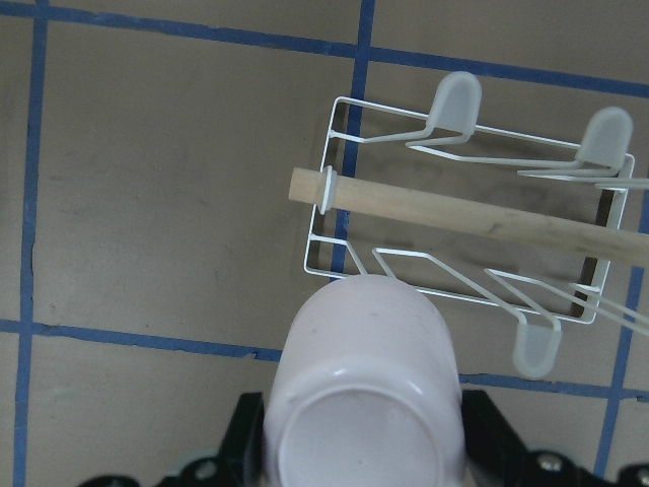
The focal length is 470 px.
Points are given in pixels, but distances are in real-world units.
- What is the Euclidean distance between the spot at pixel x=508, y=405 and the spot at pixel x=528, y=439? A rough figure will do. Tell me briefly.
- Roughly 4 centimetres in a straight line.
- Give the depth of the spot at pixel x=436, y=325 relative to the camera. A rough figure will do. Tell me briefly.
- Maybe 17 centimetres.
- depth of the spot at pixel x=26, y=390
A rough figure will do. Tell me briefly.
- The depth is 37 centimetres.
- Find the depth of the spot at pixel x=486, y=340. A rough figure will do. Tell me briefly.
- Around 38 centimetres.
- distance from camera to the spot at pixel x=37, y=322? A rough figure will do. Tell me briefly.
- 37 centimetres or so.
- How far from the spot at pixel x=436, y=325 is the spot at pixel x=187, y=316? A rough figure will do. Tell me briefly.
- About 25 centimetres.
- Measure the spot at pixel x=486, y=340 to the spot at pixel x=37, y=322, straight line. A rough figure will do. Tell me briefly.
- Roughly 36 centimetres.
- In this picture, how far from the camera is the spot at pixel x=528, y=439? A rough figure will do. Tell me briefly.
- It's about 39 centimetres away.
